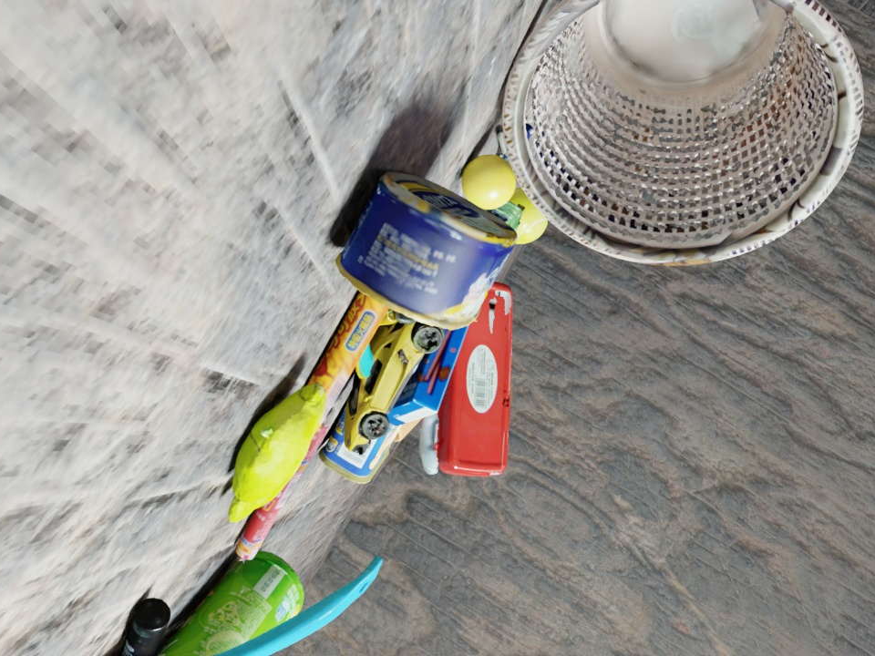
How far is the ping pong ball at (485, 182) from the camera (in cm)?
61.7
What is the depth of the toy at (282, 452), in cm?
49.4
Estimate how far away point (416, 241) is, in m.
0.40
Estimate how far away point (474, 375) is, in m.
0.81
